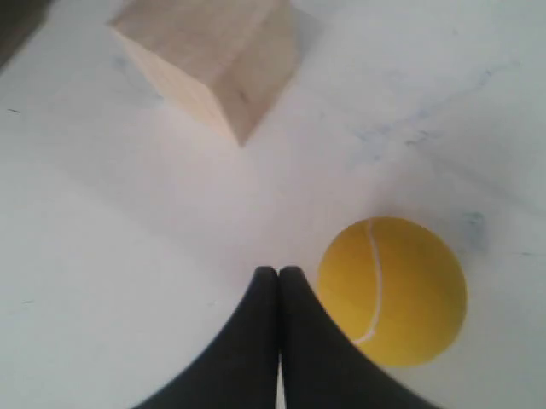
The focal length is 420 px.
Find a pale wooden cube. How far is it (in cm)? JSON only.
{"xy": [220, 57], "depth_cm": 18.9}
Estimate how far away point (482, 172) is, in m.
0.227
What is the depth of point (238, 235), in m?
0.228
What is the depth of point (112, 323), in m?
0.220
